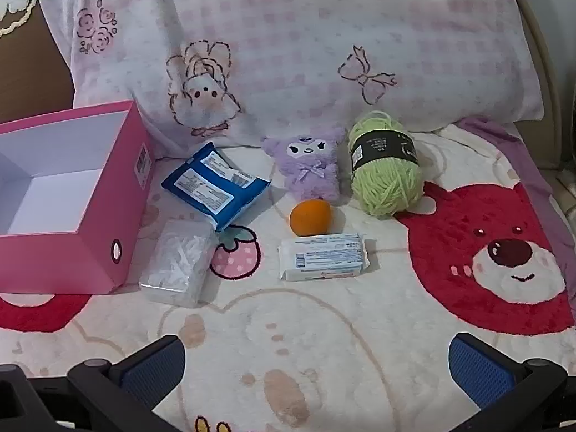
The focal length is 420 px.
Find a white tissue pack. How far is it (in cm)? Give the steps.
Position in the image: (323, 256)
Endpoints: (279, 260), (366, 253)
Span in pixels = √((366 − 279)² + (260 − 253)²) = 87 px
Real span ≈ 8.8 cm
Depth = focal length × real span / span in pixels = 420 × 8.8 / 87 = 42.5 cm
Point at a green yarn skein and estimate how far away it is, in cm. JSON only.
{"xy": [384, 171], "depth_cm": 42.5}
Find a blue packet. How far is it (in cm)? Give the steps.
Position in the image: (216, 185)
Endpoints: (195, 209), (232, 164)
Span in pixels = √((232 − 195)² + (209 − 164)²) = 58 px
Real span ≈ 6.9 cm
Depth = focal length × real span / span in pixels = 420 × 6.9 / 58 = 50.0 cm
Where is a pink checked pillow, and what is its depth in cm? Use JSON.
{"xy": [308, 16], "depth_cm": 46.2}
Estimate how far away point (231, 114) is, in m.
0.500
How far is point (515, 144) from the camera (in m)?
0.507
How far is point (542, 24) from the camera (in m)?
0.632
